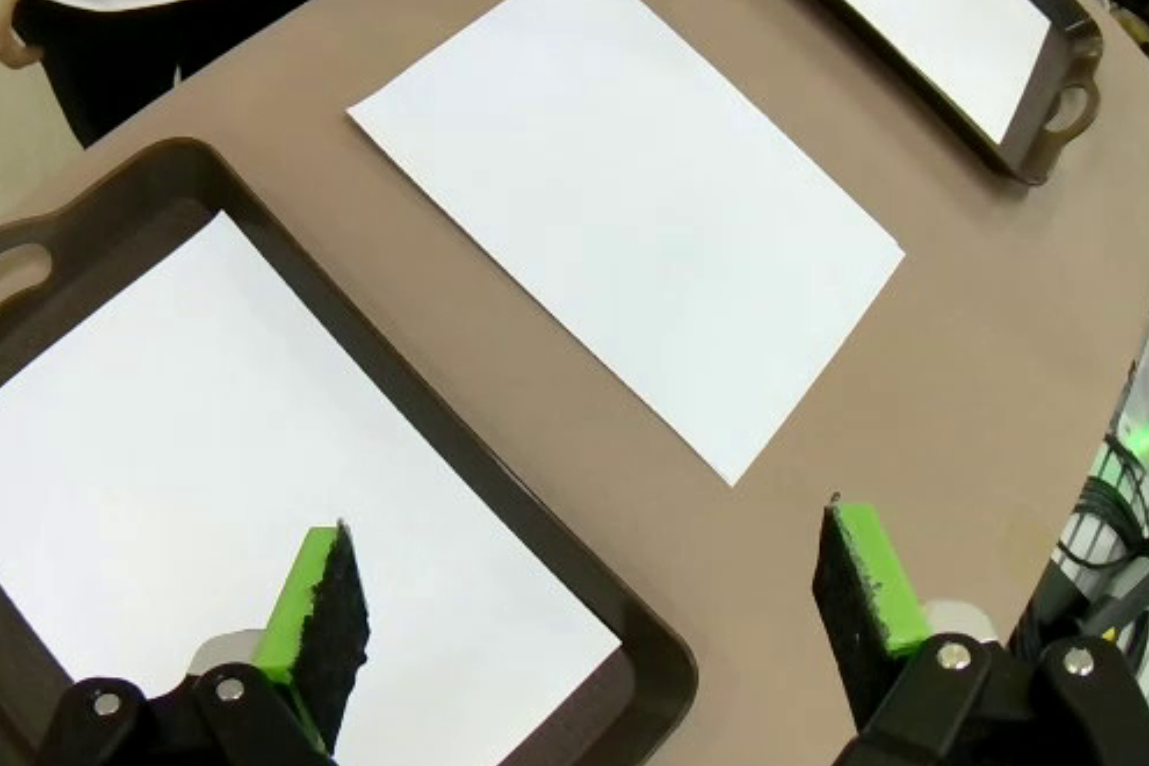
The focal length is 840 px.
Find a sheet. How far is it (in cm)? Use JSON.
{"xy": [955, 17], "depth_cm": 63.9}
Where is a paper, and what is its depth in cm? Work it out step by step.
Location: (583, 145)
Edges: (465, 31), (821, 370)
Size in the image = √((821 - 465)² + (370 - 31)²) = 492 px
Actual size ≈ 30.0 cm
Depth = focal length × actual size / size in the image = 840 × 30.0 / 492 = 51.2 cm
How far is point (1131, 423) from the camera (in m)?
0.715
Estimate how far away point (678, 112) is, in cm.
52.5
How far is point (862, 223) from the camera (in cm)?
53.0
